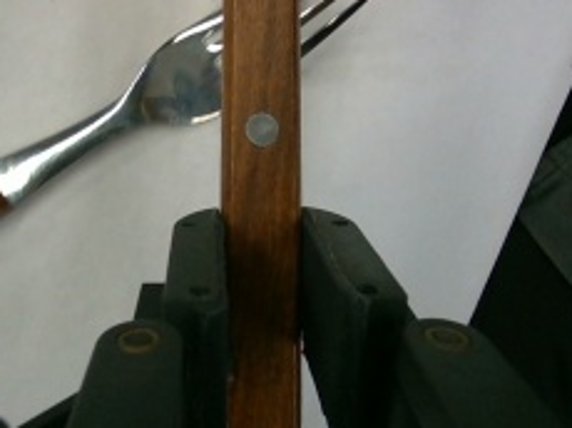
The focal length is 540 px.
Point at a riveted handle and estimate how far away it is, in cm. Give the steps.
Pixel: (262, 167)
Edges: (222, 184), (299, 184)
Apparent size = 299 - 222 = 77 px
Real size: about 1.2 cm
Distance = focal length * real size / apparent size = 540 * 1.2 / 77 = 8.4 cm
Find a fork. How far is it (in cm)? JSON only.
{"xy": [63, 153], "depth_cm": 14.3}
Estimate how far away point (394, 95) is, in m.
0.153
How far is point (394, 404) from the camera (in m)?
0.069
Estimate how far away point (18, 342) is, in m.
0.143
